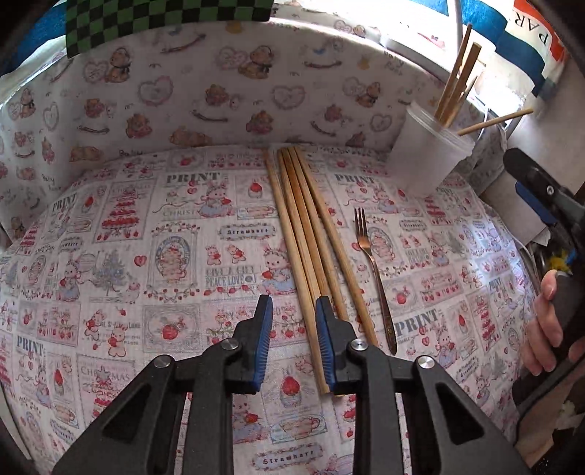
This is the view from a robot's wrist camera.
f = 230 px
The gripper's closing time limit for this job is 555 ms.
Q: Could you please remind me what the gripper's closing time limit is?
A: The gripper's closing time limit is 555 ms.
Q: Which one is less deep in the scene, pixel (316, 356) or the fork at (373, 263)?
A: Pixel (316, 356)
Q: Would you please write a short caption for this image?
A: A black gripper reaches over wooden sticks and a fork laid out on a cloth with a busy printed pattern.
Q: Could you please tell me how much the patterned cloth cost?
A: I'm afraid I can't tell what the cloth cost from a photo.
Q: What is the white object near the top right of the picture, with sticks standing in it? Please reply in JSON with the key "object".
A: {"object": "cup"}
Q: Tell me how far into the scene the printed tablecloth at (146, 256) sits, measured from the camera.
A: 14.4 centimetres
